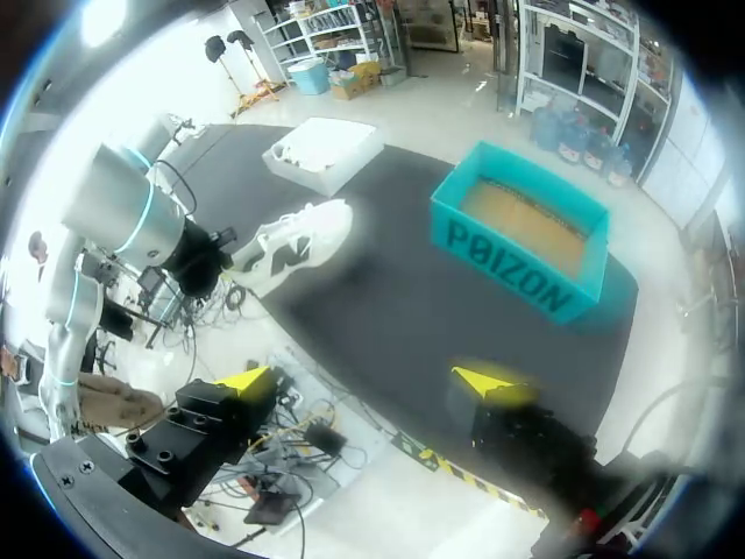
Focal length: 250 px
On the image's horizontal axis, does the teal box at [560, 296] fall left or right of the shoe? right
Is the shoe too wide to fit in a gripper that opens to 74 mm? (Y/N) Y
